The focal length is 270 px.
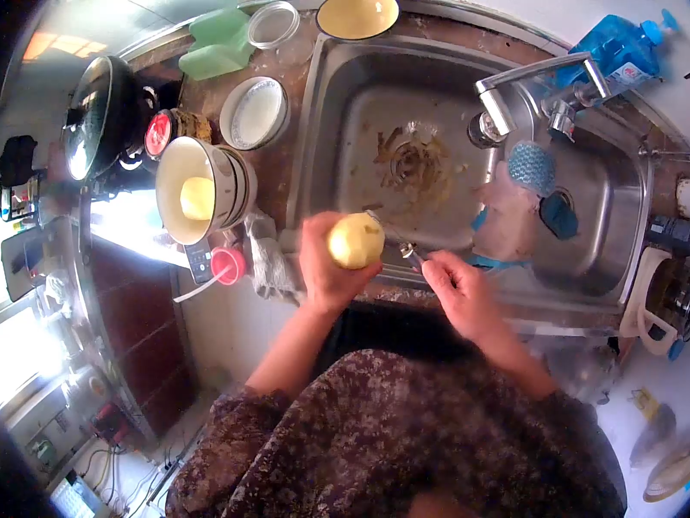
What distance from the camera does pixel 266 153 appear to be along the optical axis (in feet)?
1.397

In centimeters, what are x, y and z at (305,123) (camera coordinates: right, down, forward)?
(-6.9, -22.3, 39.8)

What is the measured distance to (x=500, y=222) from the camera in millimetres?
418

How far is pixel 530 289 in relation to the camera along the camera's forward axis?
400 mm

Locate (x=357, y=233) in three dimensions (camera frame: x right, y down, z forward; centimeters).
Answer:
(1.2, -2.6, 27.1)

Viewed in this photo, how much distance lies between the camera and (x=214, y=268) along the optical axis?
46.9 centimetres

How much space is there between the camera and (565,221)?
1.618ft

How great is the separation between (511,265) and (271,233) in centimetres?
41.1

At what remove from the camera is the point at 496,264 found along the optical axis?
16.12 inches

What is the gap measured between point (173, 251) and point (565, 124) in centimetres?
79.7

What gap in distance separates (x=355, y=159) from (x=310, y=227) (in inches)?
13.37

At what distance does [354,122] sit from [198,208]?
1.221 feet

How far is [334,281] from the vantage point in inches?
11.86

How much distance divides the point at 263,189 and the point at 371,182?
25.3 cm

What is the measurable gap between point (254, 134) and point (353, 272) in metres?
0.269

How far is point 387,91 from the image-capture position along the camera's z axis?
488 mm

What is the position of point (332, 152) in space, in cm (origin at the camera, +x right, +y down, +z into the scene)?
(-2.9, -23.2, 55.0)

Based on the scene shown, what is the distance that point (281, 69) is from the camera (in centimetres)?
38.5
